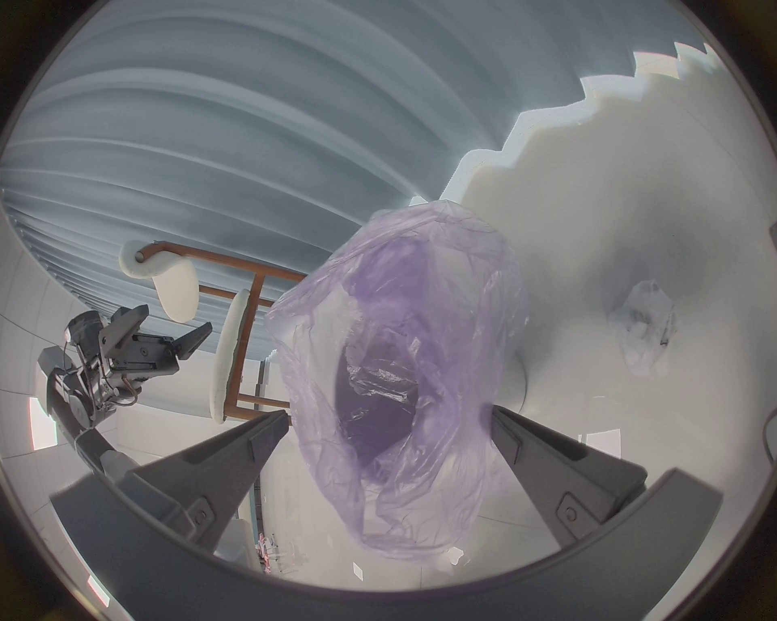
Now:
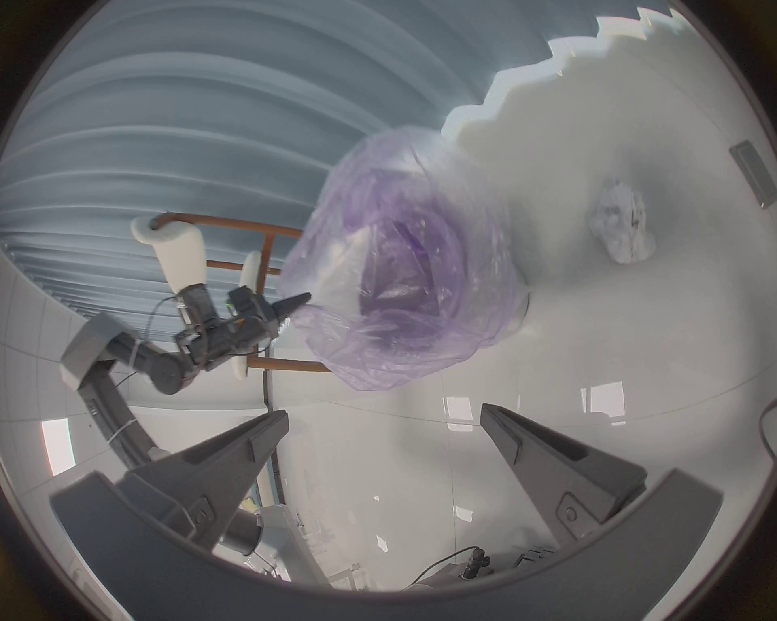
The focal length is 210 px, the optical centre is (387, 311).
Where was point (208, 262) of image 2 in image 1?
[200, 287]
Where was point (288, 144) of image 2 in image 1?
[283, 178]
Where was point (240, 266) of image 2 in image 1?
[232, 296]
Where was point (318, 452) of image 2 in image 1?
[300, 481]
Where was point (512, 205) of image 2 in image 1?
[521, 275]
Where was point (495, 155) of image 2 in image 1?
[509, 210]
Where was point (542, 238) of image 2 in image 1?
[551, 322]
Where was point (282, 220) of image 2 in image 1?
[279, 251]
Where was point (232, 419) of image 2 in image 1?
[219, 427]
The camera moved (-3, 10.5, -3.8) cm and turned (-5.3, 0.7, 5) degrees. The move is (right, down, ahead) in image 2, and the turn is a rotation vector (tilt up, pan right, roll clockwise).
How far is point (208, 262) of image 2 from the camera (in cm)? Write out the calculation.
Match in image 1: (200, 287)
Lens distortion: too large to triangulate
Depth: about 65.4 cm
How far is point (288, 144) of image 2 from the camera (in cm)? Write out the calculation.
Match in image 1: (283, 178)
Lens distortion: too large to triangulate
Depth: about 44.9 cm
